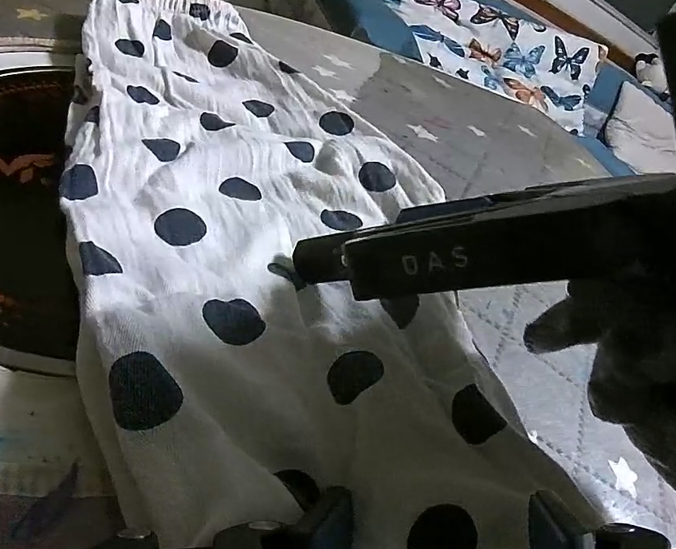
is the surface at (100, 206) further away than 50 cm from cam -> nope
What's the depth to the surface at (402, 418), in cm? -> Its depth is about 18.0 cm.
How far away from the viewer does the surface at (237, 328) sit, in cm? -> The depth is 17.8 cm.
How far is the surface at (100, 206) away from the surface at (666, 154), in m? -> approx 3.119 m
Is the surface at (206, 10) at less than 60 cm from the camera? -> yep
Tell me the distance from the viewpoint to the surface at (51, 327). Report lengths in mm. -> 181 mm.
